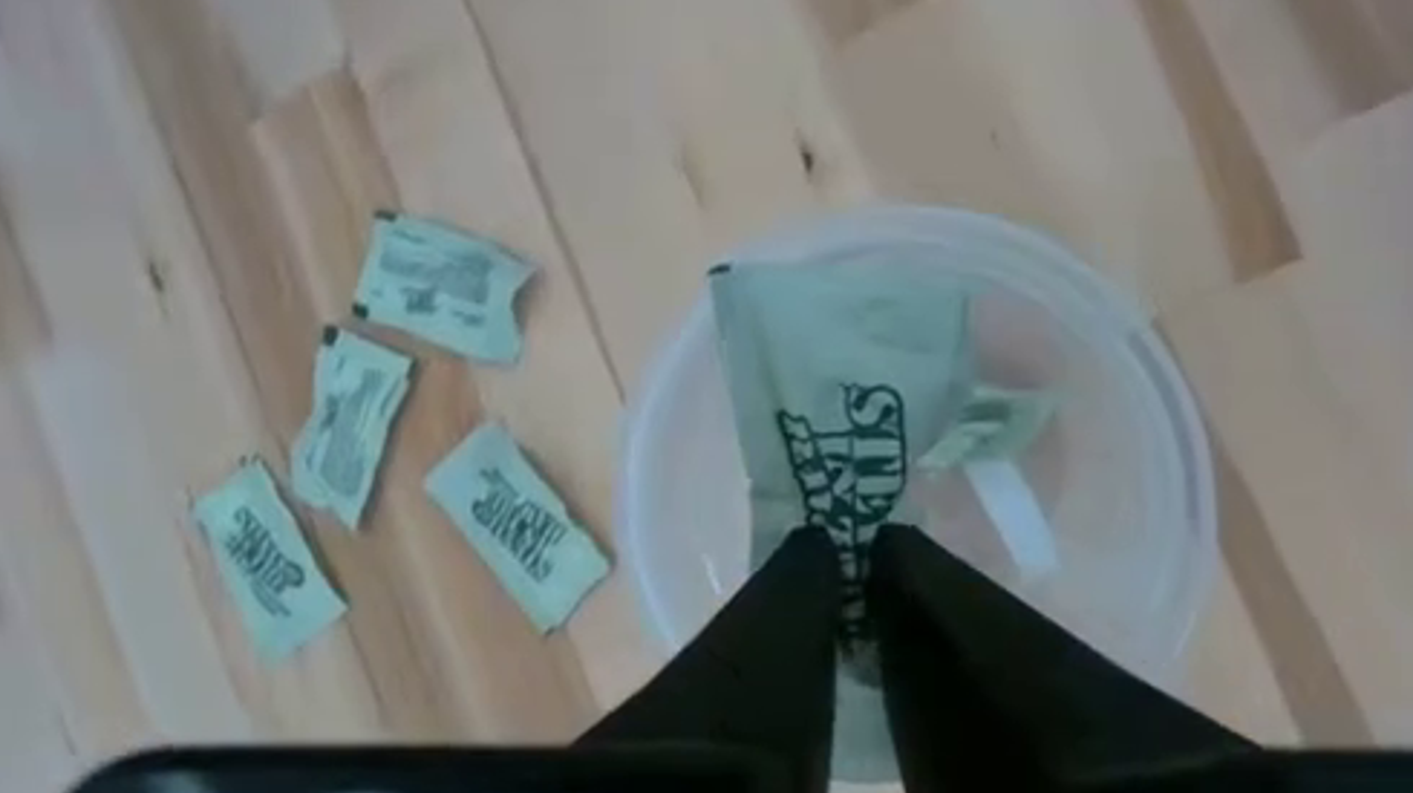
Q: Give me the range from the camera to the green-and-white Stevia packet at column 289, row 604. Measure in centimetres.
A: Depth: 30.7 cm.
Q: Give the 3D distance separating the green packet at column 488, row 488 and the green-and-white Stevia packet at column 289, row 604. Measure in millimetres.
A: Looks like 89 mm.
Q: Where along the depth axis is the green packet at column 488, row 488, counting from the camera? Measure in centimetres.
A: Around 28.0 cm.
